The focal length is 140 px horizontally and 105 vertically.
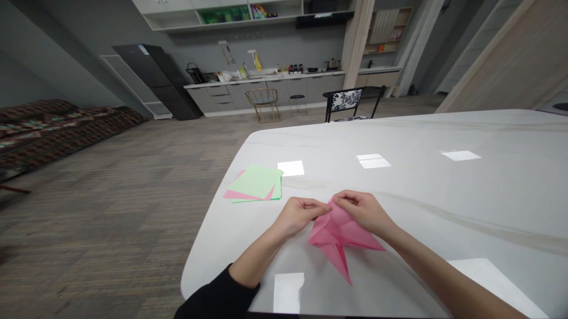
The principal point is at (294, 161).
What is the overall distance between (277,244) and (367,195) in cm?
19.9

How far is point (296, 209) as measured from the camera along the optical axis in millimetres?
270

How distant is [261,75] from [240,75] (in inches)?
18.84

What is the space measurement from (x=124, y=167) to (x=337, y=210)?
9.396 feet

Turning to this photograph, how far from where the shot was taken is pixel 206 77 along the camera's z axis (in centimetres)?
307.8

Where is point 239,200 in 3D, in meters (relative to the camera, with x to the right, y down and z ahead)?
(-0.164, 0.155, 0.416)

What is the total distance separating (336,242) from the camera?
0.274 meters

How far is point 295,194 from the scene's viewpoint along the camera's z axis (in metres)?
0.405

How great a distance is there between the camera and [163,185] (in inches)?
60.06

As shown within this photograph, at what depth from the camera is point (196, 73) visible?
292.1cm

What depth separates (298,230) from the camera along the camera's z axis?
24.5cm

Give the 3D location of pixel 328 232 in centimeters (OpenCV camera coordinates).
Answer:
(7.0, 19.5, 28.9)

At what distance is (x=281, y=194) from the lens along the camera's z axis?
1.387 feet

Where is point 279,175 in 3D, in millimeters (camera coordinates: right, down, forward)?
(-53, 64, 487)

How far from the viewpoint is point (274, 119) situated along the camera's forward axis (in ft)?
9.581
